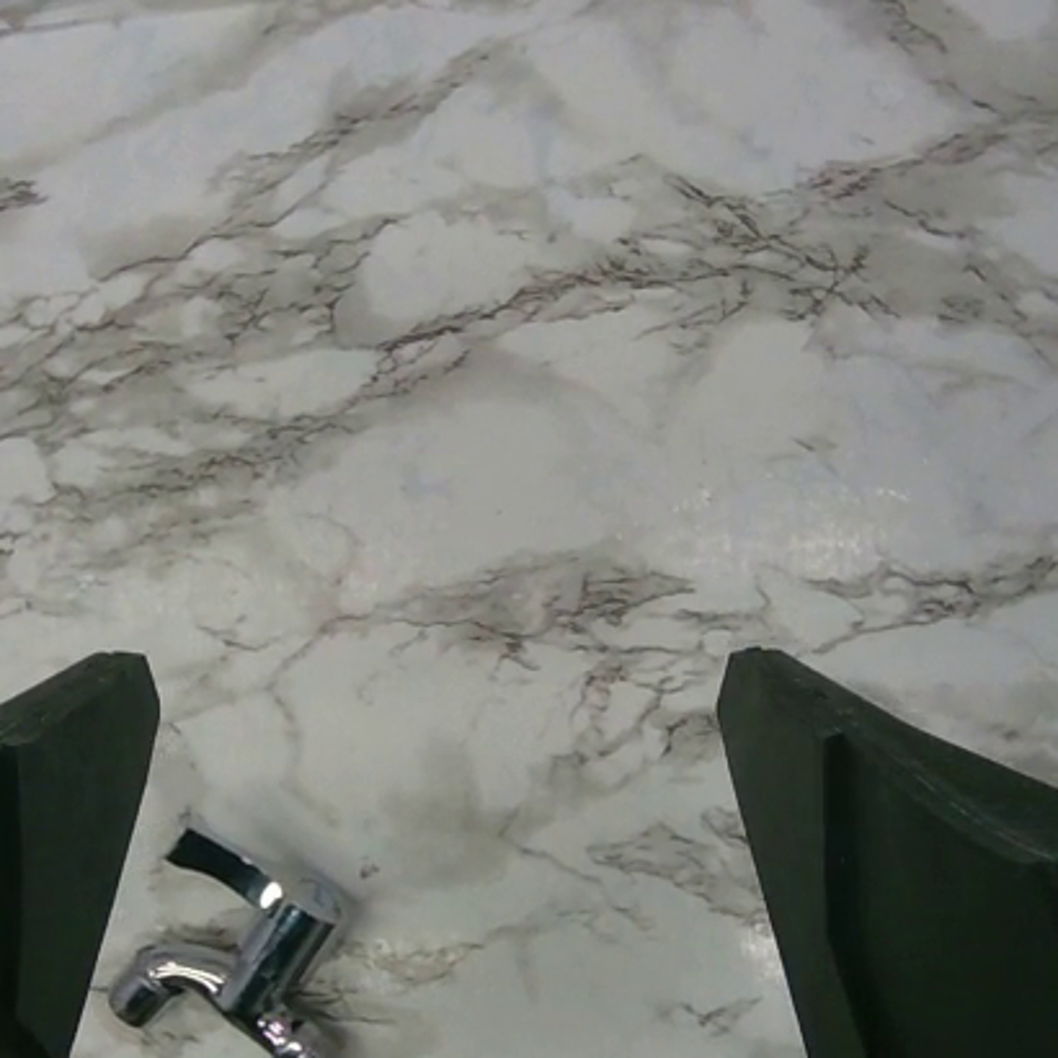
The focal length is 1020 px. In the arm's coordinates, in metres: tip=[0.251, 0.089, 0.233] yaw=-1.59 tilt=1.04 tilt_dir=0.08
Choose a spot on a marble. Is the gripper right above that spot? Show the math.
Marble: pixel (576, 316)
Going straight down, the gripper lands at: (555, 695)
Error right in the image ≈ 0.010 m
Error up in the image ≈ 0.140 m
Image right, in the arm's axes = (cos(yaw), sin(yaw)) = (cos(-1.59), sin(-1.59)) = (-0.019, -1.000)
Image up, in the arm's axes = (-sin(yaw), cos(yaw)) = (1.000, -0.019)
Move = error right × image right + error up × image up = 0.010 × (-0.019, -1.000) + 0.140 × (1.000, -0.019) = (0.140, -0.013) m
New position = tip + move = (0.251, 0.089) + (0.140, -0.013) = (0.391, 0.076) m
Length of the move = √(0.140² + (-0.013)²) = 0.141 m
Lined up (within 0.02 m)? 0.141 ≥ 0.02, so no
